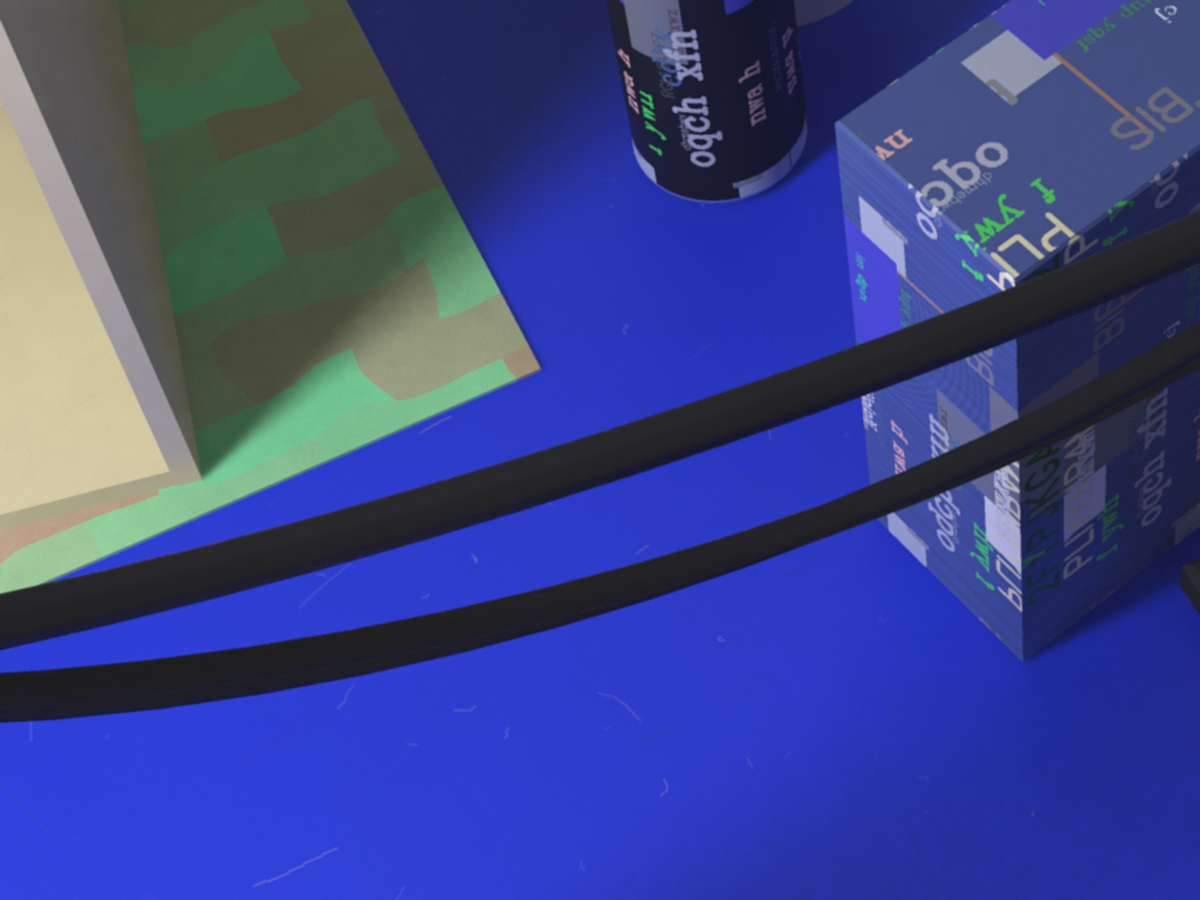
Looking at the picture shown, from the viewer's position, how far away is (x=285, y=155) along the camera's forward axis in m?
0.94

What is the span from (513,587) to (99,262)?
14.8 cm

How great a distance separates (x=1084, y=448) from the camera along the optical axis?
749 millimetres

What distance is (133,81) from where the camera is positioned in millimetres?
966

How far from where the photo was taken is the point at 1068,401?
2.087ft

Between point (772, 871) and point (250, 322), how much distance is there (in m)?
0.24

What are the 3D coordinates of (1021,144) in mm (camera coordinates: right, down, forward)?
(96, -69, 690)

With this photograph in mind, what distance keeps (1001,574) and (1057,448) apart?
58mm

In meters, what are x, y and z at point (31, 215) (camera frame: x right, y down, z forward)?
(-0.174, -0.072, 0.931)

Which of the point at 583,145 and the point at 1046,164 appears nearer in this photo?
the point at 1046,164

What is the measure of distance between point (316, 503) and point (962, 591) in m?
0.19

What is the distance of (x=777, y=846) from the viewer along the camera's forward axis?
794 mm

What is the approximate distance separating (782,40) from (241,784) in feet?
0.85

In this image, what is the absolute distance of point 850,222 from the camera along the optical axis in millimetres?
729

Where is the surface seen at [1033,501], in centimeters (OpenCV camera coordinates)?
(10.7, 1.3, 75.1)

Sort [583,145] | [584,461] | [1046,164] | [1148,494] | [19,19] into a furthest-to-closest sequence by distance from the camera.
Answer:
[583,145], [1148,494], [19,19], [1046,164], [584,461]

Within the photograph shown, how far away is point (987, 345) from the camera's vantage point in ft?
1.95

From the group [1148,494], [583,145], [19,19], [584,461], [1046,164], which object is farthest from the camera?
[583,145]

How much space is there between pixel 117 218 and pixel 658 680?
0.20 meters

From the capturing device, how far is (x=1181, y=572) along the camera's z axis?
81.2 cm

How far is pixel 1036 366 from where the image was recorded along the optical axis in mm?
703

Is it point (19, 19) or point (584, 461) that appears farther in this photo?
point (19, 19)

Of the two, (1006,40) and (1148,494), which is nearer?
(1006,40)
